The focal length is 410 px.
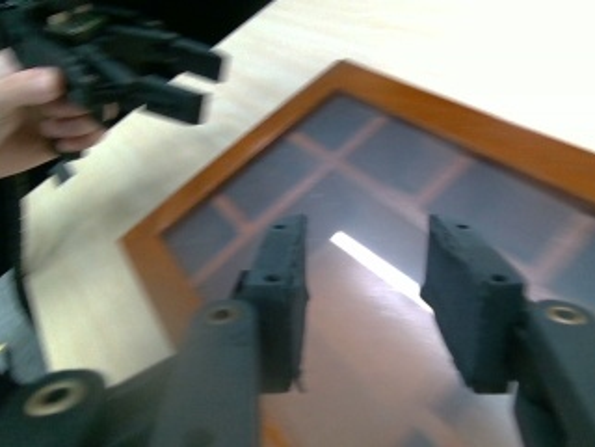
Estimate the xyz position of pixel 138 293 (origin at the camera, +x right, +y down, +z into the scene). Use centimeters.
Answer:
(-12.0, 5.3, 32.0)

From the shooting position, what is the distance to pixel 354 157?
0.303 m

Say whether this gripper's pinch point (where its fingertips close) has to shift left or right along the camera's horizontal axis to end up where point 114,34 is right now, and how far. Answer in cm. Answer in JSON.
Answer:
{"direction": "left", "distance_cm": 15.2}

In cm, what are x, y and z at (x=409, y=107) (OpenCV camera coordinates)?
(8.9, -9.1, 31.1)

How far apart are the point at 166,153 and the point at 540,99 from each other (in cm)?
34.0

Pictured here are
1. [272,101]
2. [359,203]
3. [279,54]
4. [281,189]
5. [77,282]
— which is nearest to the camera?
[359,203]

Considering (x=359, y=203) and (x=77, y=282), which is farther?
(x=77, y=282)

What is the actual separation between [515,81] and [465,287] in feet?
0.886

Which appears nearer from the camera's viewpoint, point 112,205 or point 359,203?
point 359,203

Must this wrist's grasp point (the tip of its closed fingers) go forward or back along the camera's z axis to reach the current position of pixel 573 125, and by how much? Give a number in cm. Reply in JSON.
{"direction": "forward", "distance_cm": 13.3}

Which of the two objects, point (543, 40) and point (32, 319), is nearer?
point (543, 40)

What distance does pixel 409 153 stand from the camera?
0.283 metres

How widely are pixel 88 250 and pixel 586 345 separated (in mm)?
396

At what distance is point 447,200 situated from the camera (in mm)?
248

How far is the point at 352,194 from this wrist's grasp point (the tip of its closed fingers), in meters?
0.174

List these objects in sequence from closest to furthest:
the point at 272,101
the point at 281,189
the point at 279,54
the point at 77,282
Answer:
1. the point at 281,189
2. the point at 77,282
3. the point at 272,101
4. the point at 279,54

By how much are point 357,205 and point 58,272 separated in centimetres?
27.9

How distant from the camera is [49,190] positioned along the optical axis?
0.478 meters

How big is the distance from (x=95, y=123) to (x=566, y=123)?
0.329 metres

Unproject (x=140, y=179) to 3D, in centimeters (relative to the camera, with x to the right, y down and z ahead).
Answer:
(-15.4, -4.3, 41.3)

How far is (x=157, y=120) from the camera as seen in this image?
474mm

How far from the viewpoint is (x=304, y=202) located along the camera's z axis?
0.973 feet

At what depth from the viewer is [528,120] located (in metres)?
0.260

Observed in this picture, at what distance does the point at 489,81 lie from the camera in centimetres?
29.6

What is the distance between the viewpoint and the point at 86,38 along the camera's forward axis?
286 millimetres

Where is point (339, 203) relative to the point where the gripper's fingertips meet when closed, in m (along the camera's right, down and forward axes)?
(0.011, -0.020, 0.171)

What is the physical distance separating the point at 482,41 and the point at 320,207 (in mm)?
202
